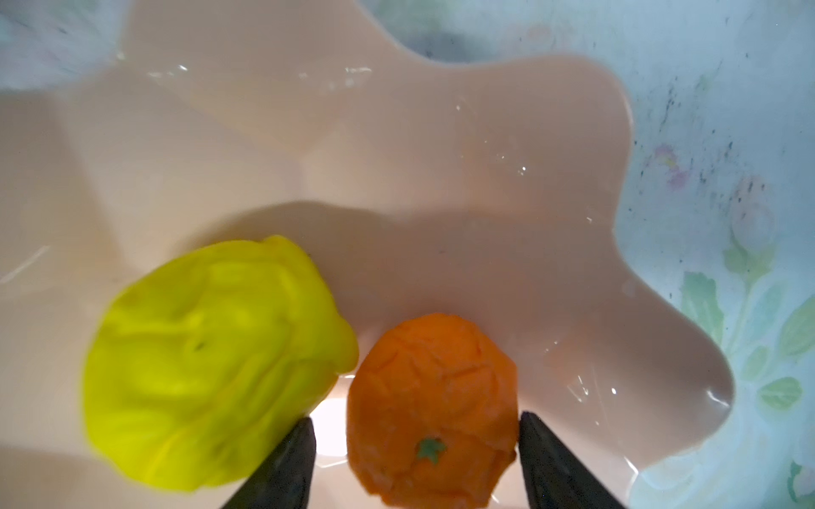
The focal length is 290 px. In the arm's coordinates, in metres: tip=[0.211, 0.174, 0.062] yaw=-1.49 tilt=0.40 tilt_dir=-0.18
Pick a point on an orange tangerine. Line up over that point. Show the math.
Orange tangerine: pixel (432, 387)
Where the gripper would land: (411, 430)
Gap right in the image ≈ 0.005 m
Gap up in the image ≈ 0.017 m
Image right, in the arm's axes = (cos(yaw), sin(yaw)) = (cos(-1.49), sin(-1.49)) = (0.081, -0.997)
Image up, in the arm's axes = (-sin(yaw), cos(yaw)) = (0.997, 0.081)
Move = gap right × image right + gap up × image up = 0.005 × (0.081, -0.997) + 0.017 × (0.997, 0.081) = (0.017, -0.004) m
New position = tip + move = (0.211, 0.174) + (0.017, -0.004) = (0.228, 0.170) m
Distance to move = √(0.017² + (-0.004)²) = 0.017 m
Lined up before the move (within 0.02 m)? 0.017 < 0.02, so yes
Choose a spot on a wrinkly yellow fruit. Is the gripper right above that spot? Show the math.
Wrinkly yellow fruit: pixel (211, 361)
Where the gripper would land: (411, 430)
Gap right in the image ≈ -0.052 m
Gap up in the image ≈ 0.030 m
Image right, in the arm's axes = (cos(yaw), sin(yaw)) = (cos(-1.49), sin(-1.49)) = (0.081, -0.997)
Image up, in the arm's axes = (-sin(yaw), cos(yaw)) = (0.997, 0.081)
Move = gap right × image right + gap up × image up = -0.052 × (0.081, -0.997) + 0.030 × (0.997, 0.081) = (0.026, 0.054) m
New position = tip + move = (0.211, 0.174) + (0.026, 0.054) = (0.237, 0.228) m
Distance to move = √(0.026² + 0.054²) = 0.060 m
Lined up (within 0.02 m)? 0.060 ≥ 0.02, so no
